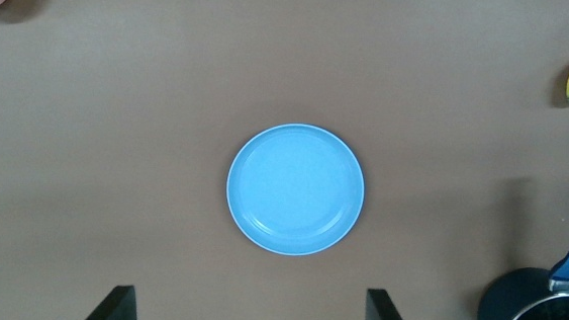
[INFO] the blue plate @ column 294, row 186 offset from gripper (L/R): 3.6 cm to the right
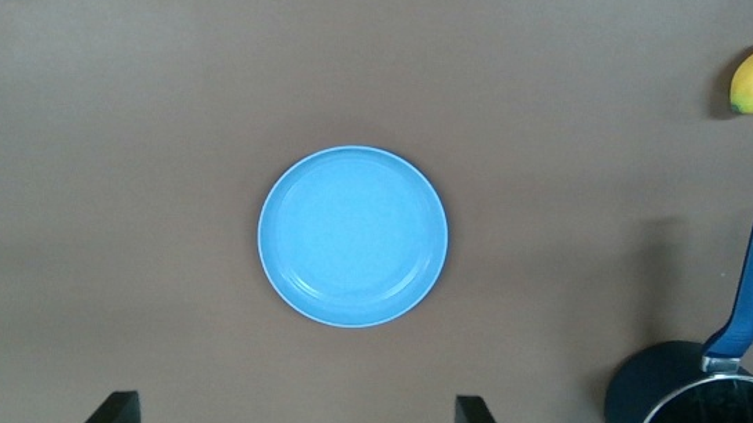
[INFO] the blue plate @ column 354, row 226 offset from gripper (L/R): 3.2 cm to the right
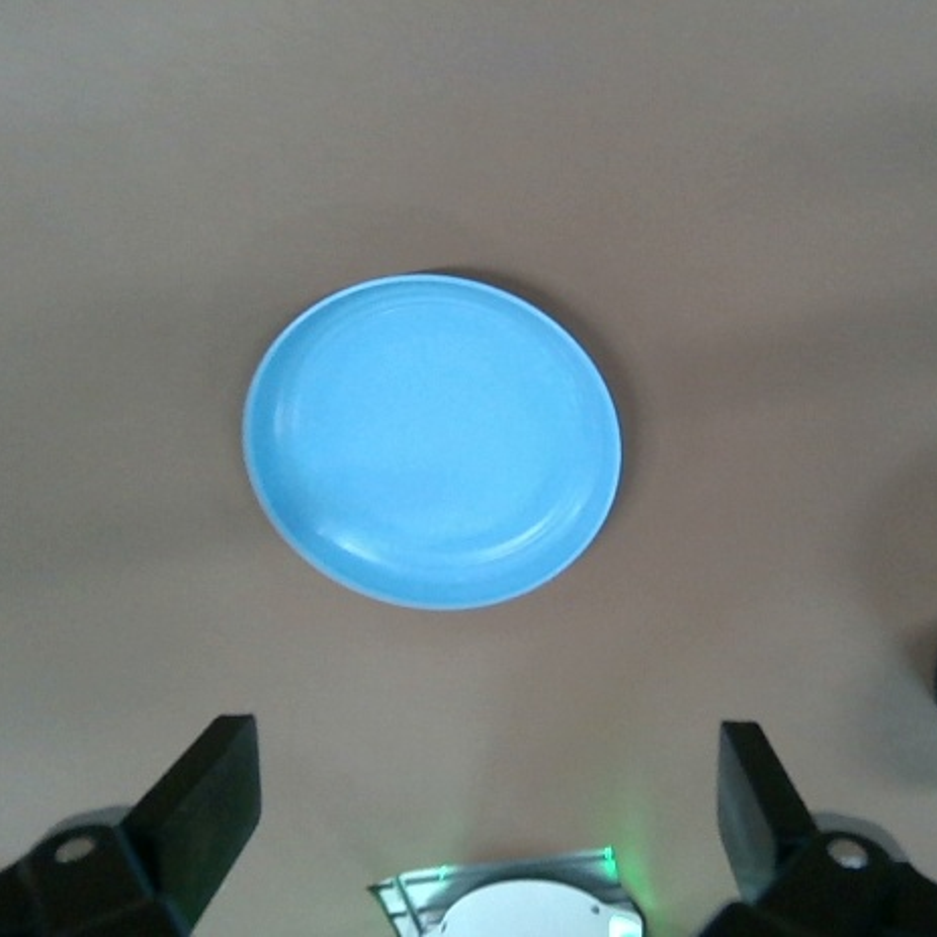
[INFO] the blue plate @ column 432, row 430 offset from gripper (L/R): 4.9 cm to the left
